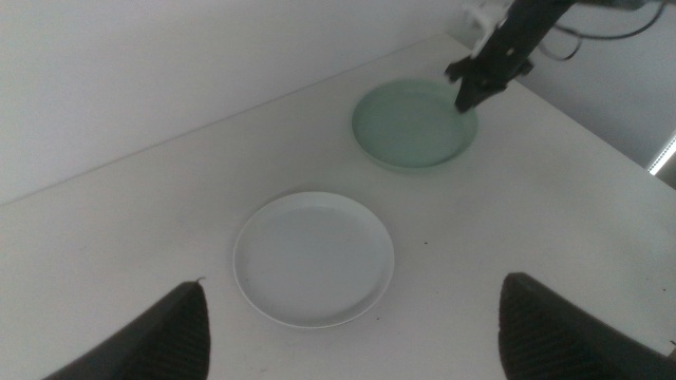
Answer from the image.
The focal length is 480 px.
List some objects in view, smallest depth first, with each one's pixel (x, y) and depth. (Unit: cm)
1. white plate: [305, 260]; 57.0 cm
2. green plate: [406, 122]; 72.3 cm

